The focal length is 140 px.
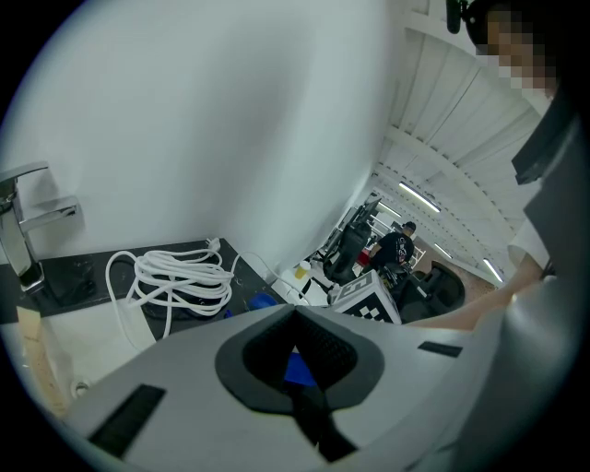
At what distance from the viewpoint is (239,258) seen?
41.7 cm

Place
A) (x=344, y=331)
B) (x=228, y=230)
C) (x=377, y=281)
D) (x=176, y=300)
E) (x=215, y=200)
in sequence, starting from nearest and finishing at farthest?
1. (x=344, y=331)
2. (x=377, y=281)
3. (x=176, y=300)
4. (x=215, y=200)
5. (x=228, y=230)

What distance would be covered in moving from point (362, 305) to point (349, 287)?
0.053 meters

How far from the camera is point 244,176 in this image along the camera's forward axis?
0.411 meters

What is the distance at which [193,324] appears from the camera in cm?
20.5

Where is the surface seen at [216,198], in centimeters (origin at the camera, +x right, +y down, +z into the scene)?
(-23.9, -11.7, 37.0)

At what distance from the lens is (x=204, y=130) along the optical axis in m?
0.230

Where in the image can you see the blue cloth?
[298,369]

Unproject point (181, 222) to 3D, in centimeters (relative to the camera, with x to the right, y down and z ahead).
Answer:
(-30.9, -4.1, 30.8)

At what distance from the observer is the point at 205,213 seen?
0.362 meters

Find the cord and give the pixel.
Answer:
(180, 276)

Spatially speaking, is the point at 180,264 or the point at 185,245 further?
the point at 185,245

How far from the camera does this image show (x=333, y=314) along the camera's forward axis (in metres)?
0.089

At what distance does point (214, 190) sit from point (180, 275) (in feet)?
0.789

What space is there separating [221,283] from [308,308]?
274mm

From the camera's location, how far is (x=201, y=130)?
0.225m

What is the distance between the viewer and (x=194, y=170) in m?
0.270

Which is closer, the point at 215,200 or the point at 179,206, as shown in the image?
the point at 179,206

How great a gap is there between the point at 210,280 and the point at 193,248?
16.0 centimetres
